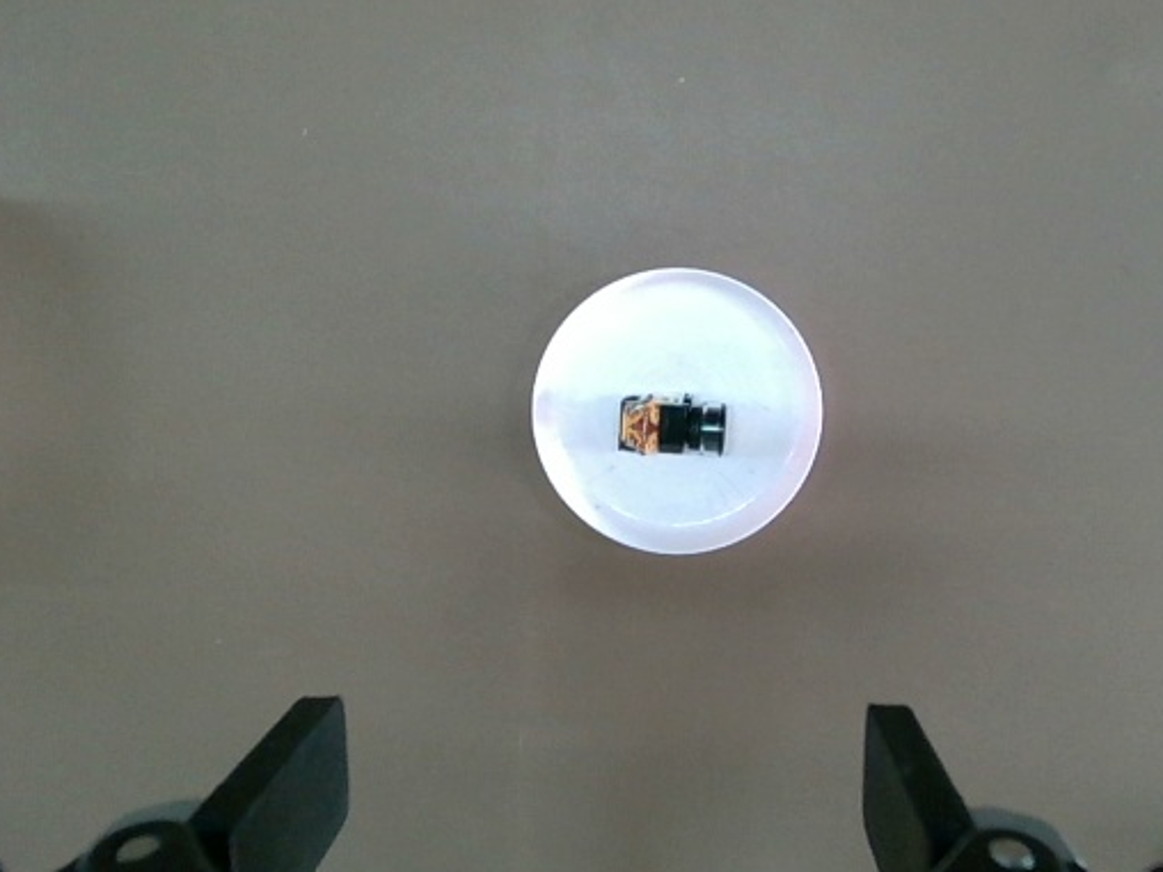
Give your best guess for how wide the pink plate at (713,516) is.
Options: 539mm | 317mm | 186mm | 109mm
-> 186mm
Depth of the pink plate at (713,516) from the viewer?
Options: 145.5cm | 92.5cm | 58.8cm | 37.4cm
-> 58.8cm
